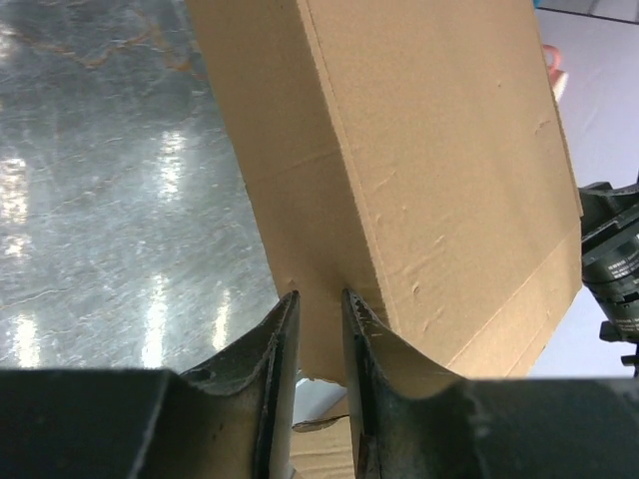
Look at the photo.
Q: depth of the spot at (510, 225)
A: About 0.23 metres.
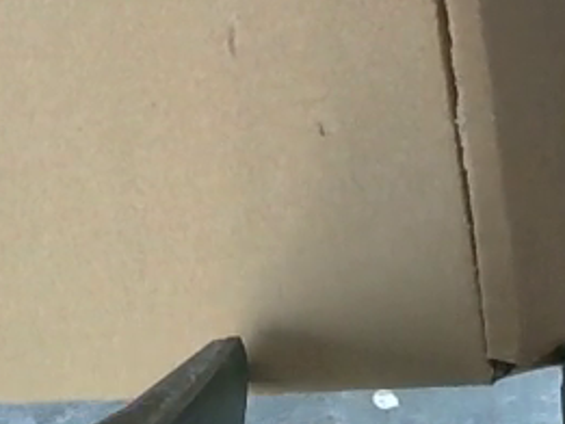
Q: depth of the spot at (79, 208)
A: About 0.18 metres.
